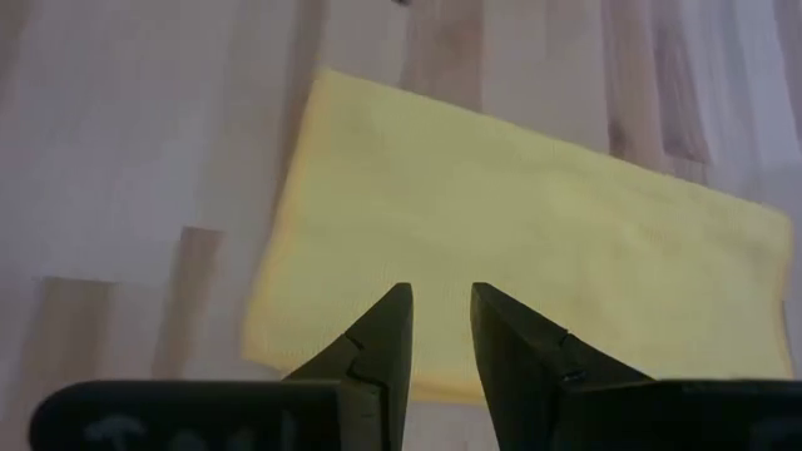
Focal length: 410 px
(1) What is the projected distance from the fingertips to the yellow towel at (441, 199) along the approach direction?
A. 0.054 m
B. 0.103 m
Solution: B. 0.103 m
